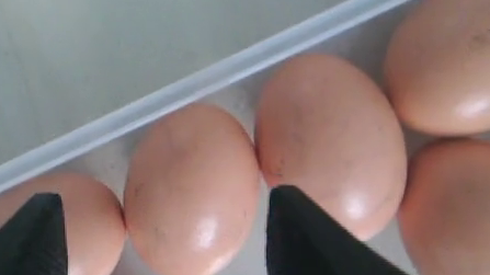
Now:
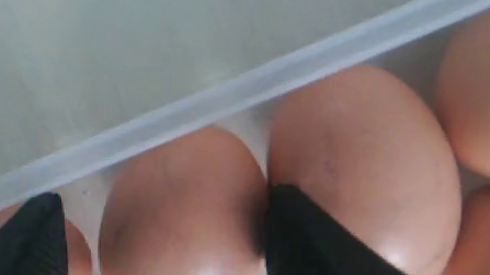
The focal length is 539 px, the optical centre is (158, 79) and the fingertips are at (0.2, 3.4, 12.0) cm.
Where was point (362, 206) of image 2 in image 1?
[324, 166]
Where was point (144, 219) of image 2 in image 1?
[156, 178]
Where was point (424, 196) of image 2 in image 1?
[374, 155]
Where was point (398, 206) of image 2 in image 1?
[353, 164]
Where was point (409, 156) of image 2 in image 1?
[360, 120]
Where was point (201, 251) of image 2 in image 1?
[202, 201]
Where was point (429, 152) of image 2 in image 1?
[377, 120]
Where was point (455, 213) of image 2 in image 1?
[402, 168]
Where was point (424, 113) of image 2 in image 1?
[373, 89]
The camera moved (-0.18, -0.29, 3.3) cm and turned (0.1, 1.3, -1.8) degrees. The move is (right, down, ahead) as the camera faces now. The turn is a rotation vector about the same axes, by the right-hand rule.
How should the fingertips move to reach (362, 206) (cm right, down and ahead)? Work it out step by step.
Match in image 1: (324, 166)
Lens distortion: small
Corrected for the turn = (324, 166) rotated by (-0.1, -1.3, 1.8) degrees = (308, 171)
Shift in x = 308 − 362 = -54 px
Pixels from centre = 308 − 158 = 150 px
Depth = (focal length × move right − pixels from centre × move ahead) ÷ shift = (539 × (-0.18) − 150 × 3.3) ÷ (-54) = (-97.02 − 495) ÷ (-54) = -592.02 ÷ (-54) = 11.0 cm
Right of the camera = (x − centre x) × depth ÷ focal length = (362 − 158) × 11.0 ÷ 539 = 4.2 cm
Down from the camera = (y − centre y) × depth ÷ focal length = (206 − 79) × 11.0 ÷ 539 = 2.6 cm
From the fingertips = (right, down, depth) − fingertips = (4.2, 2.6, 11.0) − (0.2, 3.4, 12.0) = (4.0, -0.8, -1.0) cm
Between the fingers? maybe
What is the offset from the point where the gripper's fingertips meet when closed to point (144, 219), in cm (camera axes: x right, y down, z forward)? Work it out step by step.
Match in image 1: (156, 178)
Lens distortion: small
Corrected for the turn = (156, 178) rotated by (-0.1, -1.3, 1.8) degrees = (141, 179)
Shift in y = 179 − 219 = -40 px
Pixels from centre = 179 − 79 = 100 px
Depth = (focal length × move down − pixels from centre × move ahead) ÷ shift = (539 × (-0.29) − 100 × 3.3) ÷ (-40) = (-156.31 − 330) ÷ (-40) = -486.31 ÷ (-40) = 12.2 cm
Right of the camera = (x − centre x) × depth ÷ focal length = (144 − 158) × 12.2 ÷ 539 = -0.3 cm
Down from the camera = (y − centre y) × depth ÷ focal length = (219 − 79) × 12.2 ÷ 539 = 3.2 cm
From the fingertips = (right, down, depth) − fingertips = (-0.3, 3.2, 12.2) − (0.2, 3.4, 12.0) = (-0.5, -0.2, 0.2) cm
Between the fingers? yes
